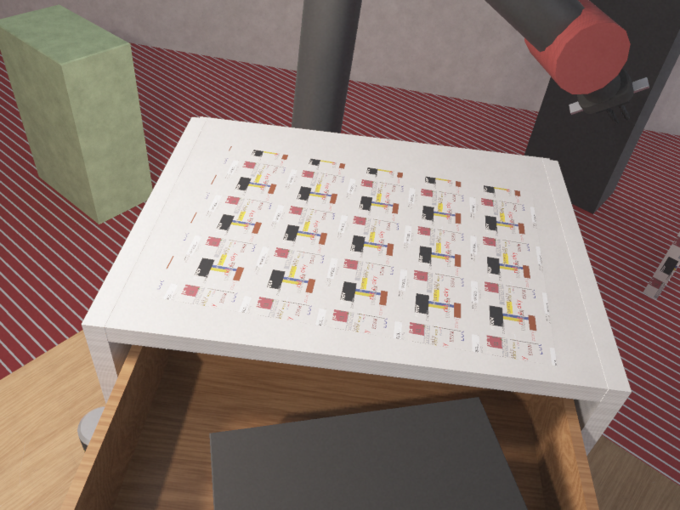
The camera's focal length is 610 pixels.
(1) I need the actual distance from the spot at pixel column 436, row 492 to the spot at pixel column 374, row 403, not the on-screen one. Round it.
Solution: Approx. 0.14 meters.
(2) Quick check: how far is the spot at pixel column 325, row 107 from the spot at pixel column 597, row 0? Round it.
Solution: Approx. 2.11 meters.
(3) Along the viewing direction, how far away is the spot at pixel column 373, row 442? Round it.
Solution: Approx. 0.40 meters.
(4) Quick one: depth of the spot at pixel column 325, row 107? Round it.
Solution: Approx. 0.78 meters.
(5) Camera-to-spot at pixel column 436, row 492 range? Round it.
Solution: Approx. 0.38 meters.
